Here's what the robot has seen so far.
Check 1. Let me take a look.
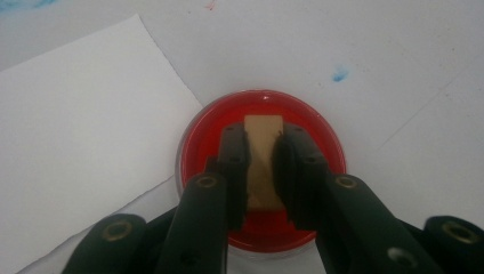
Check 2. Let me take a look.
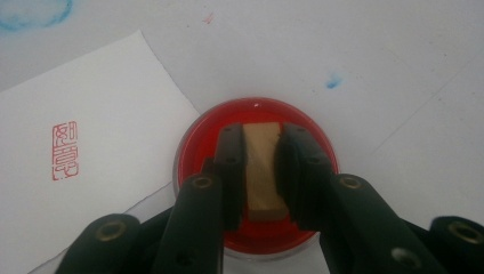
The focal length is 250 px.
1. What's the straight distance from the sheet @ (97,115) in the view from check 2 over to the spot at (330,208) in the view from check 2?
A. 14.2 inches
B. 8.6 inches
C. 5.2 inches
C. 5.2 inches
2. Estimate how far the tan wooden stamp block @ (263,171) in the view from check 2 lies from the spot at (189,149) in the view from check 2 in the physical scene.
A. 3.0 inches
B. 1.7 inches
B. 1.7 inches
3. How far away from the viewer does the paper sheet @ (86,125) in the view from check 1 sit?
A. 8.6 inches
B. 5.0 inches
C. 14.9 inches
B. 5.0 inches
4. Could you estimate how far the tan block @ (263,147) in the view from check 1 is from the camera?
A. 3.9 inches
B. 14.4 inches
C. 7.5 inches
A. 3.9 inches
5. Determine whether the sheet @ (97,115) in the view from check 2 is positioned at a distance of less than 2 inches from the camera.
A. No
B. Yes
A. No
